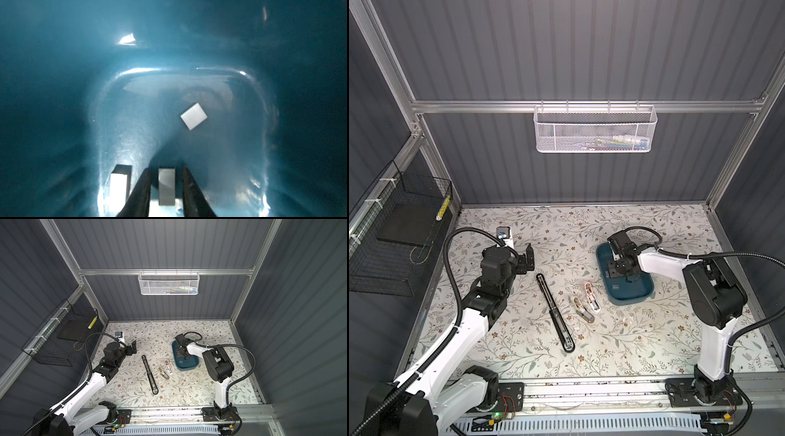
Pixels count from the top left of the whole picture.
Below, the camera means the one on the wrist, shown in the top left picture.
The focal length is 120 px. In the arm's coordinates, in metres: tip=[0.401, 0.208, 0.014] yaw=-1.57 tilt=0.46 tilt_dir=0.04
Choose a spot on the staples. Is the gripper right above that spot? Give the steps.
Staples: at (166, 185)
Where the gripper would land: (165, 175)
Gap right in the picture ≈ 0.001 m
Gap up in the picture ≈ -0.007 m
Picture right, in the arm's axes = (cos(yaw), sin(yaw)) = (cos(-1.57), sin(-1.57)) = (0.001, -1.000)
Picture up, in the arm's axes = (-sin(yaw), cos(yaw)) = (1.000, 0.001)
Move = gap right × picture right + gap up × picture up = 0.001 × (0.001, -1.000) + (-0.007) × (1.000, 0.001) = (-0.007, -0.001) m
Goal = tip + move = (0.401, 0.208) + (-0.007, -0.001) = (0.394, 0.207) m
Length of the move = √((-0.007)² + (-0.001)²) = 0.007 m
Lined up (within 0.02 m)? 0.007 < 0.02, so yes
